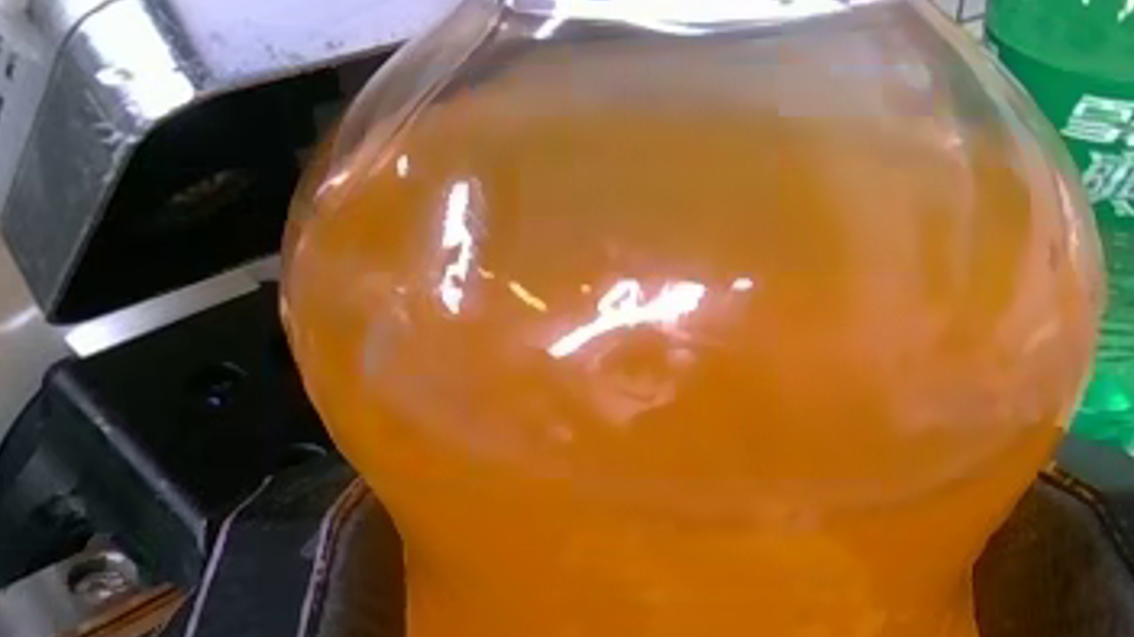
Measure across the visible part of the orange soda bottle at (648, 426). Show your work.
Physical size ≈ 4.5 cm
Endpoints: (331, 426), (1061, 426)
Size in the image = 1061 − 331 = 730 px
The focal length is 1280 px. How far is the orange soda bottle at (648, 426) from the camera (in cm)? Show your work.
Depth = focal length × physical size ÷ size in the image = 1280 × 4.5 ÷ 730 = 7.9 cm
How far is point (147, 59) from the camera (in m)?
0.091
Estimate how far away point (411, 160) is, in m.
0.078
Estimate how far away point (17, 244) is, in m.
0.112
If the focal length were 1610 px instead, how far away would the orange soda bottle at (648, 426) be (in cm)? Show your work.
Depth = focal length × physical size ÷ size in the image = 1610 × 4.5 ÷ 730 = 9.9 cm
